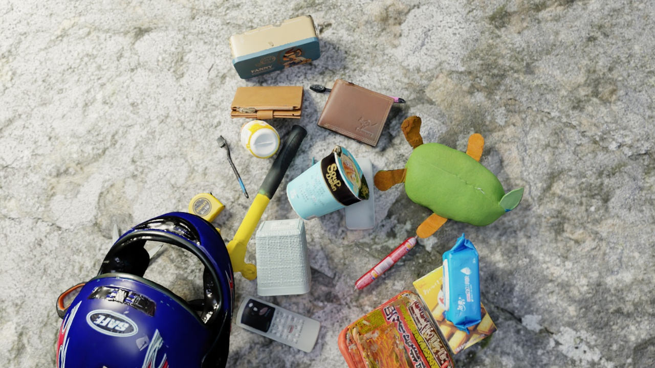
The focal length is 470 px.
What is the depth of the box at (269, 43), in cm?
90.9
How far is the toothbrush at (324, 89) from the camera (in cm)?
92.2
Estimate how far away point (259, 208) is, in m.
0.845
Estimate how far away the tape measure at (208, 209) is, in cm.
88.5
